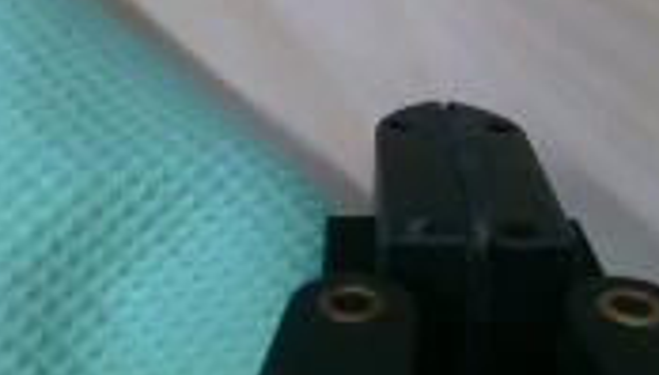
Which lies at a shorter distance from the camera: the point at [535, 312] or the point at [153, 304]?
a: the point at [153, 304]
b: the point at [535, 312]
b: the point at [535, 312]
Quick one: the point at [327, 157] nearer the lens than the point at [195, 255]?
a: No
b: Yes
a: No
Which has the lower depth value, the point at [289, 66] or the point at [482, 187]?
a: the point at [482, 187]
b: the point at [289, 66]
a: the point at [482, 187]
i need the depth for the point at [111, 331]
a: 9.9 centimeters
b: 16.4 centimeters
a: 9.9 centimeters
